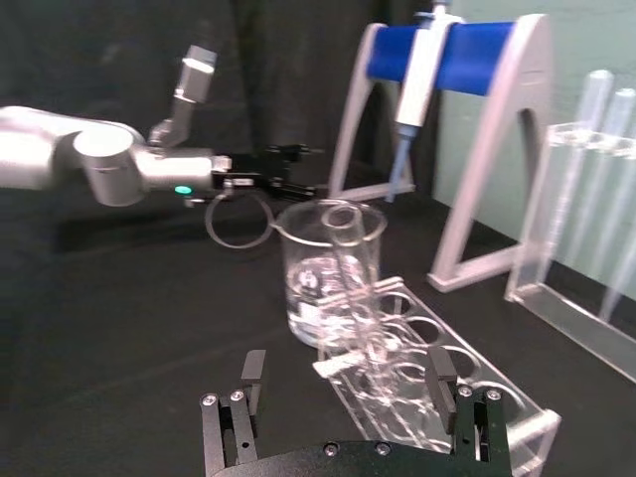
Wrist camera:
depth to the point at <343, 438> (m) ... 0.290
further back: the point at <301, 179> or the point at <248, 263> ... point at <301, 179>
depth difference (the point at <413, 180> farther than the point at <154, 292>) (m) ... 0.592
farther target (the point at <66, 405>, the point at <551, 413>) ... point at <66, 405>
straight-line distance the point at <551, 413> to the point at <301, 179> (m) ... 0.638
